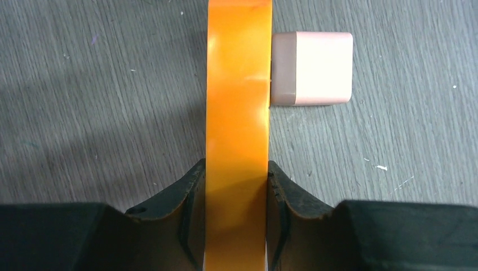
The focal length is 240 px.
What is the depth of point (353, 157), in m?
0.167
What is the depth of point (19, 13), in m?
0.166
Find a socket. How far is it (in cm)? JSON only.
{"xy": [323, 68], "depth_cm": 13.5}
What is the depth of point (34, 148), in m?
0.172
